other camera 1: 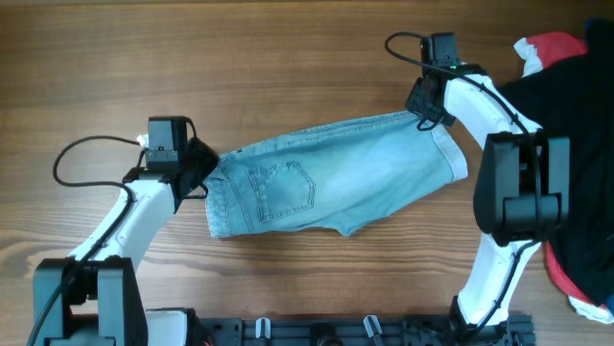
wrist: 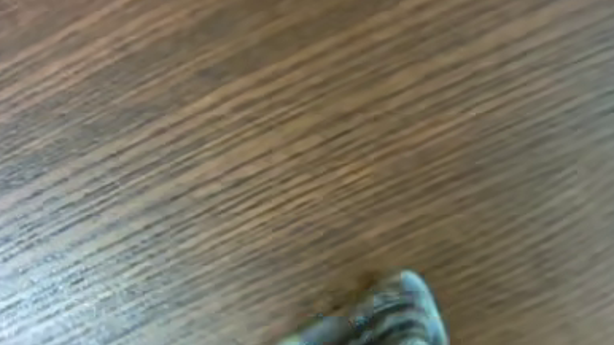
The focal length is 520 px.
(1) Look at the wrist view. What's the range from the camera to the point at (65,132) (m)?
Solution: 0.113
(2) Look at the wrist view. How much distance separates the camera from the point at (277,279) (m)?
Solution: 0.109
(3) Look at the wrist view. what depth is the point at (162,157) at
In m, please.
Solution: 0.111
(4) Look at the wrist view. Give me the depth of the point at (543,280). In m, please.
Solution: 0.103
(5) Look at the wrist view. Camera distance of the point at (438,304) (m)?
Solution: 0.105
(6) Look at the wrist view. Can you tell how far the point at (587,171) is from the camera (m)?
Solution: 0.101
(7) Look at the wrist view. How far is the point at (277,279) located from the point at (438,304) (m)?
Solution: 0.034
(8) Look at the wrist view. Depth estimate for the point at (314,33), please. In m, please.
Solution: 0.107
